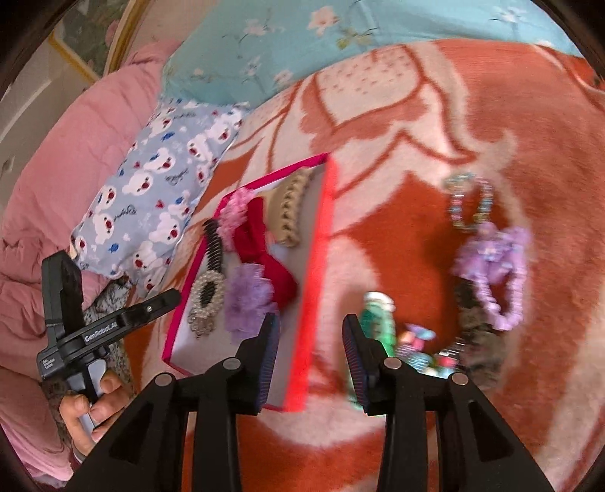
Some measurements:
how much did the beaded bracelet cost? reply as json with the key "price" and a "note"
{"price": null, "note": "can't tell the price from a photo"}
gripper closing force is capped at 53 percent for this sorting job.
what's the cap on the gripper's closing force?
53 percent
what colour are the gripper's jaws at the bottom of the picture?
black
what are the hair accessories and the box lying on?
they're on a fuzzy orange and cream patterned blanket.
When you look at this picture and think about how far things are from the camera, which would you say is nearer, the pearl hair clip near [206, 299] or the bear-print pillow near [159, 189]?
pearl hair clip
